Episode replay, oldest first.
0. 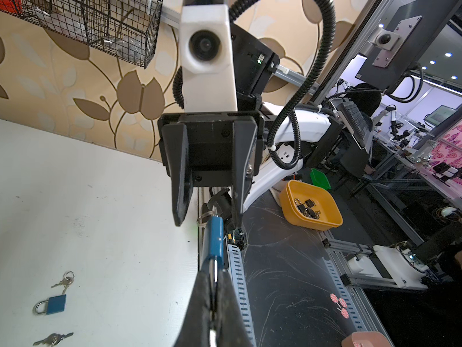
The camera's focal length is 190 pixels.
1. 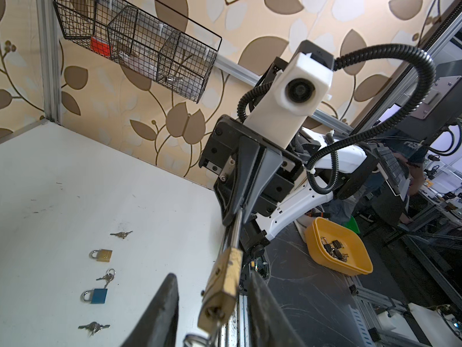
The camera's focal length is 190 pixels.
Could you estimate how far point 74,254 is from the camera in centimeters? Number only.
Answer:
40.0
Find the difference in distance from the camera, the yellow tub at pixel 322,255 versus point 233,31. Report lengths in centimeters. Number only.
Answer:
15.6
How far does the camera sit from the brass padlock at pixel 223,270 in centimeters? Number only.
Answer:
9.2
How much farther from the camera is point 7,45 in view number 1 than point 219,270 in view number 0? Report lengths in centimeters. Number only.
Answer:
37.1
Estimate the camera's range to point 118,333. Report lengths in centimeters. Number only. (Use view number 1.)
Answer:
34.7
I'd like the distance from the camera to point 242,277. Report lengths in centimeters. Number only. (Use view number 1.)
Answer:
54.8
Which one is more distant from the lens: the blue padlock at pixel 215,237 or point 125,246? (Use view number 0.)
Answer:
point 125,246
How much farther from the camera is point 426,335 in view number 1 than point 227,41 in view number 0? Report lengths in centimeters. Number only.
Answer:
59.3
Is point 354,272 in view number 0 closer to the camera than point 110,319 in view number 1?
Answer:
no
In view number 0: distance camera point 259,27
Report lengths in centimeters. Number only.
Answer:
54.8
